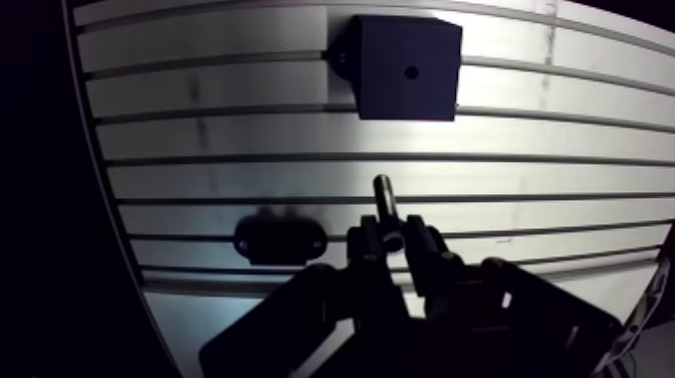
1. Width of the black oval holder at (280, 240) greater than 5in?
no
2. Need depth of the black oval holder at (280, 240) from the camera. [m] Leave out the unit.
0.415
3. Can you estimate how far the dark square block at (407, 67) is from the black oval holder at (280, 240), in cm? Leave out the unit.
23.1
